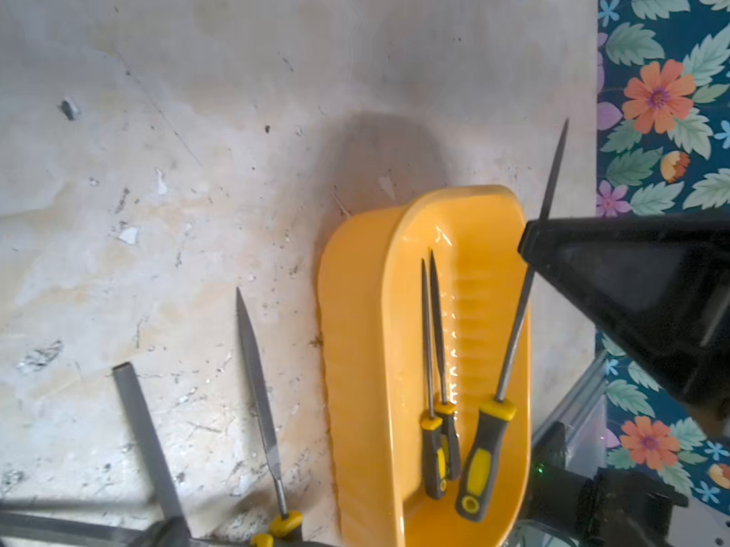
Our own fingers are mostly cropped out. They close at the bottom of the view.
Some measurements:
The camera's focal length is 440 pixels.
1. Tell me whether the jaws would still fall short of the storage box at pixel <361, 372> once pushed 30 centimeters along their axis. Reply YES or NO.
NO.
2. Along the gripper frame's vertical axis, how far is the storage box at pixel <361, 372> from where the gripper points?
Down 0.052 meters.
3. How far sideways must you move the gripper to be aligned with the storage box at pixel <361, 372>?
Left 0.023 meters.
